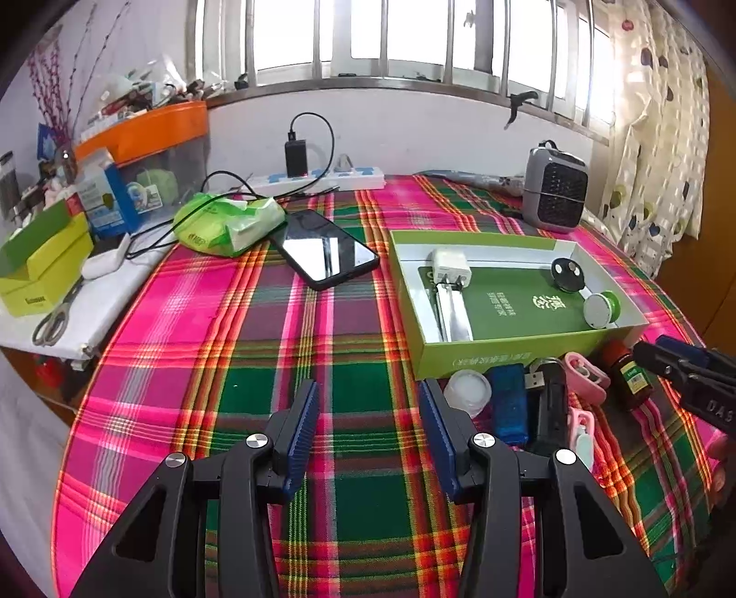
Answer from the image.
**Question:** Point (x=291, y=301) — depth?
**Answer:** 0.24 m

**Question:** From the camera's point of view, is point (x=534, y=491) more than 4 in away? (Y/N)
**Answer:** N

